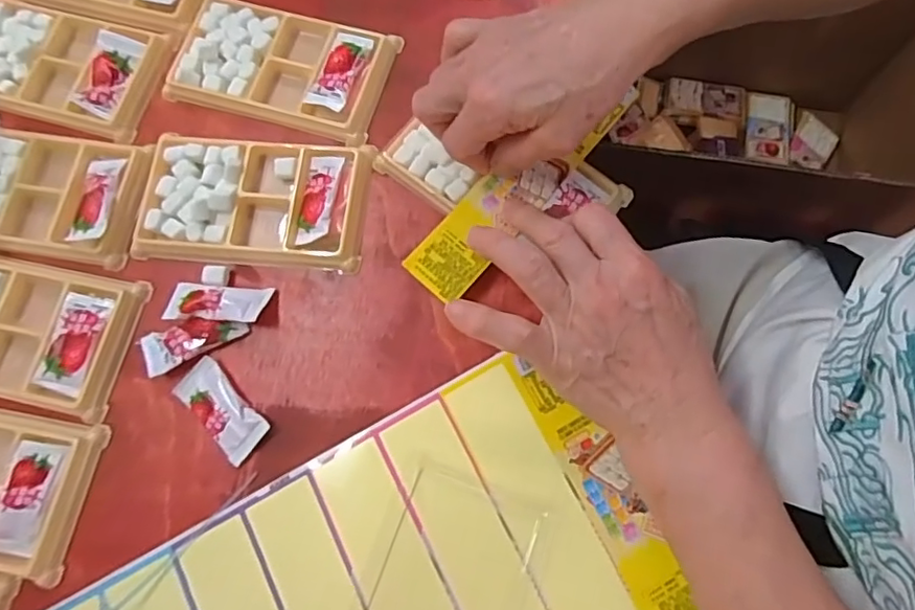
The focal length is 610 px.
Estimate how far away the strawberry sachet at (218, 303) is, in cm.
35.3
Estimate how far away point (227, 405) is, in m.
0.338
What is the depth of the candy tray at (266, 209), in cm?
36.7
